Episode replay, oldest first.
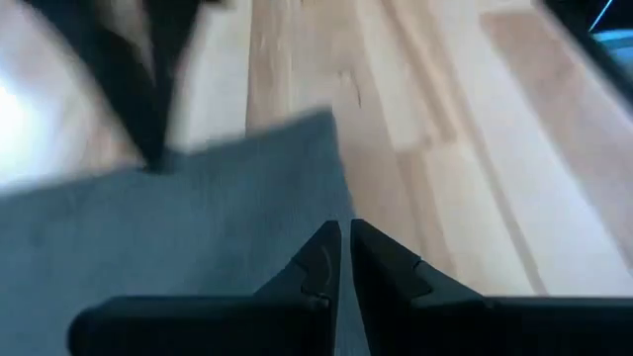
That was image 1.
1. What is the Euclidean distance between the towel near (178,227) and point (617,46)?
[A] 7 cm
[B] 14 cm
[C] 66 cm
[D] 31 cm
D
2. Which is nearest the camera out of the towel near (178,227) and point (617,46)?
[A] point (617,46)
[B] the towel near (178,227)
B
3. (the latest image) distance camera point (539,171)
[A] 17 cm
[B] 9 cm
A
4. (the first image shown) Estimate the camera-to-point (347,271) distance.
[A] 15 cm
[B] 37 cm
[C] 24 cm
A
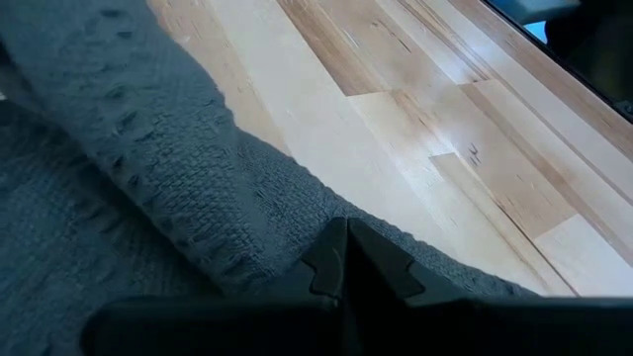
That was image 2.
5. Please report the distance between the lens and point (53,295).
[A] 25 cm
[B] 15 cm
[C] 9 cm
C
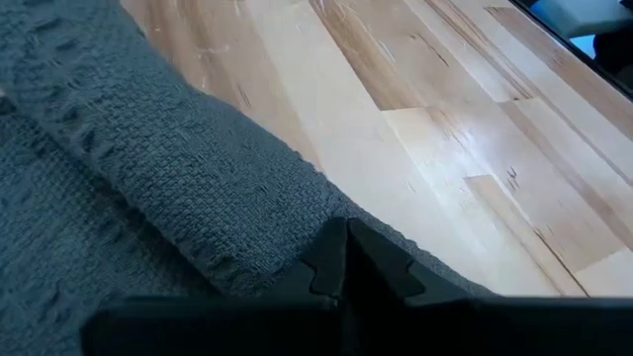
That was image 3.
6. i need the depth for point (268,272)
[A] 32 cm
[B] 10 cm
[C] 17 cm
B
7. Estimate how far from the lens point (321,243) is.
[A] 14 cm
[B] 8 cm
B
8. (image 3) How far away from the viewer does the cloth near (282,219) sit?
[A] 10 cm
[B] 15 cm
A
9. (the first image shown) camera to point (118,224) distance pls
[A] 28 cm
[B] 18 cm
B
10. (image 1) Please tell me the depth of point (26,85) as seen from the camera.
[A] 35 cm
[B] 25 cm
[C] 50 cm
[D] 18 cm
B
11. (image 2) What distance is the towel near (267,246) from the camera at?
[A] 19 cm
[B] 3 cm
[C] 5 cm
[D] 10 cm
D
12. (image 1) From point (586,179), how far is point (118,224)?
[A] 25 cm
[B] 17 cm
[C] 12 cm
A
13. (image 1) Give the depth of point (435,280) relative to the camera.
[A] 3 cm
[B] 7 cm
B
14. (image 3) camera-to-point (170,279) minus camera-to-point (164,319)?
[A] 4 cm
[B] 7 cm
B
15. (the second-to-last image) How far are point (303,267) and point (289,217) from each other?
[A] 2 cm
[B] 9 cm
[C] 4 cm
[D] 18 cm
C
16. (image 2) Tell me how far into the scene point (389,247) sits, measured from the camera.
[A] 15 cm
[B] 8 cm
B
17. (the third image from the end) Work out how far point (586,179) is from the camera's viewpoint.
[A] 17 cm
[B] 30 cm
A
